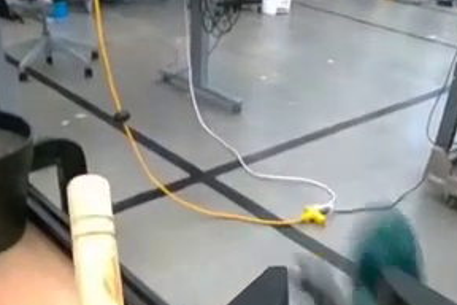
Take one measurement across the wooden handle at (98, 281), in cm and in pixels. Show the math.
True size: about 1.5 cm
Edges: (76, 284), (119, 280)
Size in pixels = sqrt((119 - 76)^2 + (284 - 280)^2) = 43 px
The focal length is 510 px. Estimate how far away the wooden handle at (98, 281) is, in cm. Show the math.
Distance = focal length * true size / size in pixels = 510 * 1.5 / 43 = 17.8 cm
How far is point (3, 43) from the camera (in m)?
3.397
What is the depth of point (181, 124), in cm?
273.3
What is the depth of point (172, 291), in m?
1.627
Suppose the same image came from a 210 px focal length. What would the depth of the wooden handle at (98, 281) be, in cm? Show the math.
Distance = focal length * true size / size in pixels = 210 * 1.5 / 43 = 7.3 cm
